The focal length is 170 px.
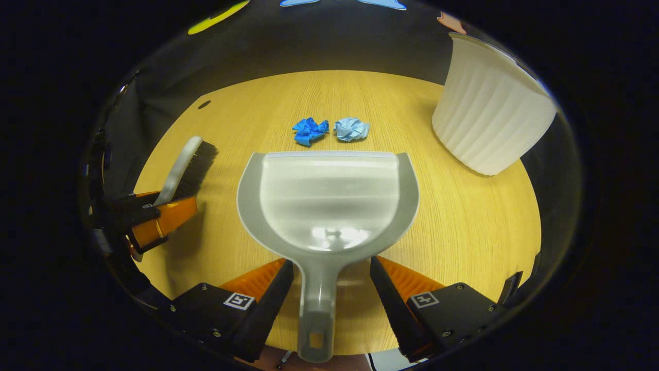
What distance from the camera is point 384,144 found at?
9.79 inches

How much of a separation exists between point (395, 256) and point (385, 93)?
1.304ft

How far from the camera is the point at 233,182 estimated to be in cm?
22.7

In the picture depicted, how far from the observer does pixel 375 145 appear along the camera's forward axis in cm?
24.8

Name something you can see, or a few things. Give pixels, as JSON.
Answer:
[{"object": "broom", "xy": [180, 167]}, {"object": "grey dustpan", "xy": [329, 201]}, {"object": "white ribbed garbage bin", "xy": [489, 113]}]

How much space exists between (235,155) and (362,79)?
0.407m

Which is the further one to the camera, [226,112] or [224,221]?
[226,112]

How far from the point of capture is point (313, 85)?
1.149 feet

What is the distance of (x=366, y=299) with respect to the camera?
0.482ft

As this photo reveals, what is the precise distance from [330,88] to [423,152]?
279 millimetres

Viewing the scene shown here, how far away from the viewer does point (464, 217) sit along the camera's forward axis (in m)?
0.186

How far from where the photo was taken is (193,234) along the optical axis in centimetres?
18.6

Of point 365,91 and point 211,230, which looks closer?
point 211,230

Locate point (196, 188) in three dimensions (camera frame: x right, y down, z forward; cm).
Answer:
(-24.1, -0.1, 22.4)

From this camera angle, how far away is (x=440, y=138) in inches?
9.51

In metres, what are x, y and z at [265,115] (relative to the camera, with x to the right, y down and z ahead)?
(-0.138, -0.180, 0.299)

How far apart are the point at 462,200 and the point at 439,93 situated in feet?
1.407

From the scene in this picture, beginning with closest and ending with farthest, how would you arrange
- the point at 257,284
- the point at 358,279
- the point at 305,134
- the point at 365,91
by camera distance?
the point at 257,284 < the point at 358,279 < the point at 305,134 < the point at 365,91
